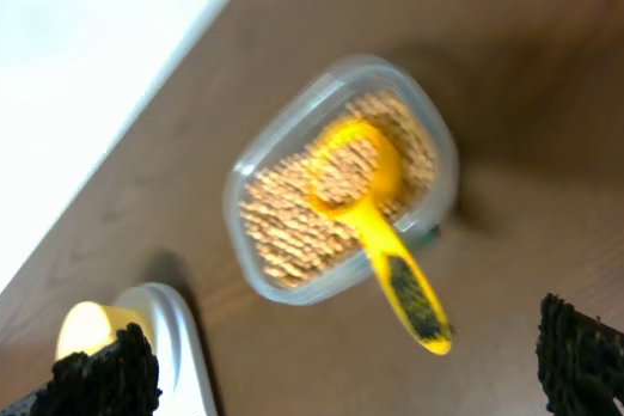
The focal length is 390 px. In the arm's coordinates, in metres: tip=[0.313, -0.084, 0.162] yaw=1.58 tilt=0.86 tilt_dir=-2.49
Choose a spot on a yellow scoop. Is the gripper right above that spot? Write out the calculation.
Yellow scoop: at (409, 292)
Spot straight below the gripper: (453, 333)
Offset right in the picture ≈ -0.022 m
Offset up in the picture ≈ 0.018 m
Picture right, in the arm's axes = (cos(yaw), sin(yaw)) = (cos(1.58), sin(1.58)) = (-0.009, 1.000)
Picture up, in the arm's axes = (-sin(yaw), cos(yaw)) = (-1.000, -0.009)
Move = offset right × picture right + offset up × picture up = -0.022 × (-0.009, 1.000) + 0.018 × (-1.000, -0.009) = (-0.018, -0.022) m
Goal = tip + move = (0.313, -0.084) + (-0.018, -0.022) = (0.295, -0.106) m
Distance to move = √((-0.018)² + (-0.022)²) = 0.028 m
Lined up (within 0.02 m)? 0.028 ≥ 0.02, so no
